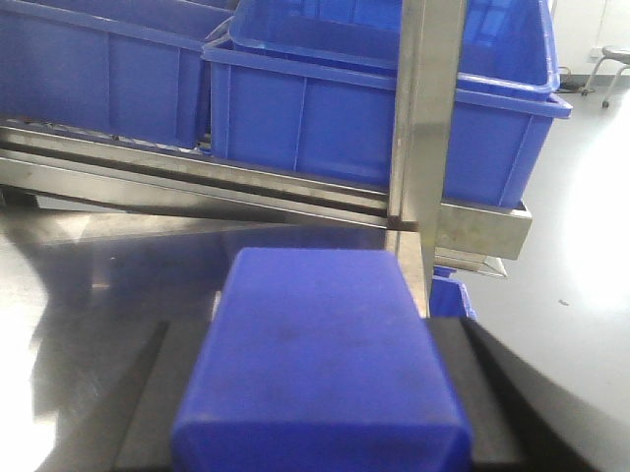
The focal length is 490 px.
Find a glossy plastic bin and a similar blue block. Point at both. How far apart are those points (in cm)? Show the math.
Glossy plastic bin: at (112, 66), depth ≈ 68.3 cm
Similar blue block: at (320, 376), depth ≈ 7.9 cm
Gap across the image ≈ 37.1 cm
Depth gap = 68.3 - 7.9 = 60.4 cm
Total distance = √(gap across the image² + depth gap²) = √(37.1² + 60.4²) = 70.9 cm
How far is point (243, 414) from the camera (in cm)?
7.2
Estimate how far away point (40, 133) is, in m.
0.661
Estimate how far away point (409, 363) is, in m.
0.081
